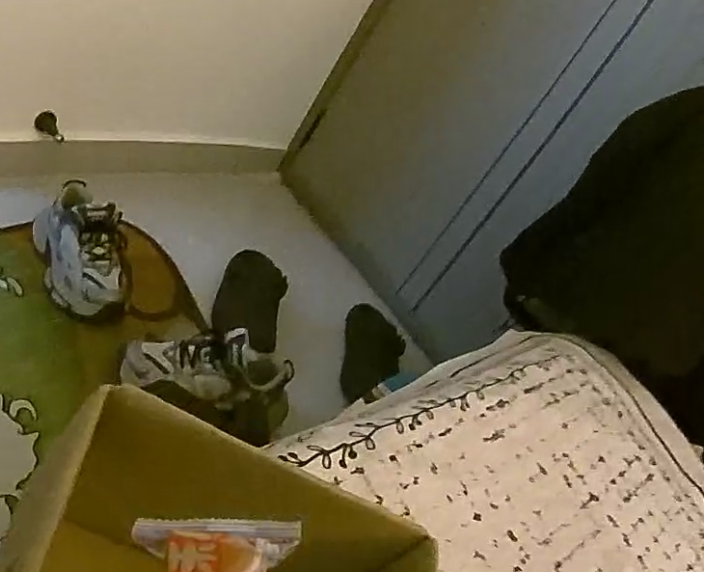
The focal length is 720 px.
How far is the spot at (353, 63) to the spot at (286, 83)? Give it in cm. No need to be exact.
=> around 16 centimetres
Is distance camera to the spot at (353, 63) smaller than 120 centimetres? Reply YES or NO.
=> NO
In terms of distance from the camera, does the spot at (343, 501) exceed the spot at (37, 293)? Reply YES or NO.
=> NO
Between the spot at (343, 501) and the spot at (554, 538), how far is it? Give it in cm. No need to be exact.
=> around 28 centimetres
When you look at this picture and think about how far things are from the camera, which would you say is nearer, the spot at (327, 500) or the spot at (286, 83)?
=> the spot at (327, 500)
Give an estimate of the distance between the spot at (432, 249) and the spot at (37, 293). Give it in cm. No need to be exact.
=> around 81 centimetres
